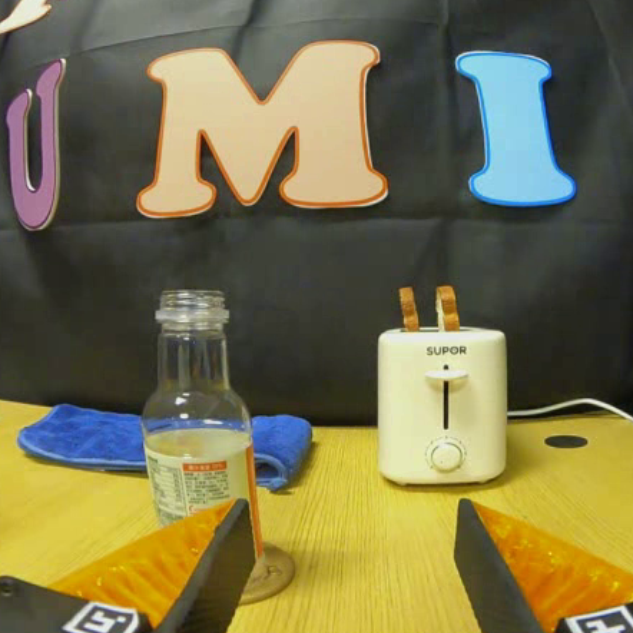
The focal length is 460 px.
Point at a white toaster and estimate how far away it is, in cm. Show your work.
Location: (441, 373)
Edges: (378, 406), (506, 406)
Span in the image = 506 - 378 = 128 px
True span: about 11.6 cm
Depth = focal length * true span / span in the image = 460 * 11.6 / 128 = 41.7 cm
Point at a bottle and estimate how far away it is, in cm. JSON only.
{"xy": [199, 426], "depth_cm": 20.2}
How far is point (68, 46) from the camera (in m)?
0.638
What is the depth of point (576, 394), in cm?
62.2
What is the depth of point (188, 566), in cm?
9.6
